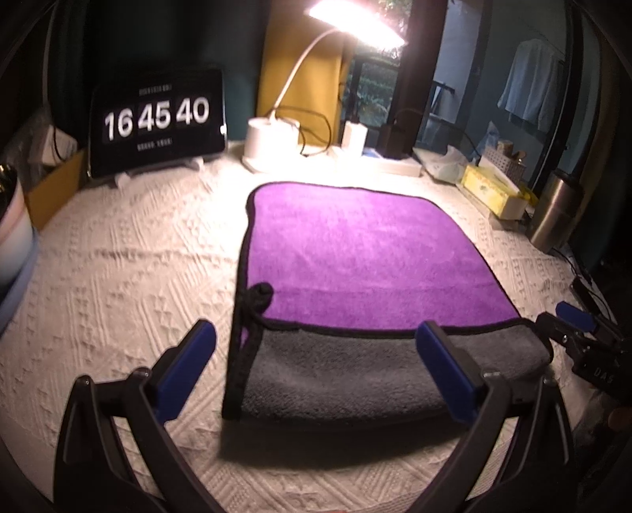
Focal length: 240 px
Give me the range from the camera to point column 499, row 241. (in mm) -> Around 328 mm
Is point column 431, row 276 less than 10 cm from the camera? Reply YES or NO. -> NO
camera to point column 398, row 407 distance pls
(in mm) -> Around 115 mm
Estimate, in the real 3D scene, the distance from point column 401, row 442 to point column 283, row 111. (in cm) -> Around 48.7 cm
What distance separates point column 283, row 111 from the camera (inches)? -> Around 15.3 in
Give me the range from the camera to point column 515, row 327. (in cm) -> Around 18.0 cm
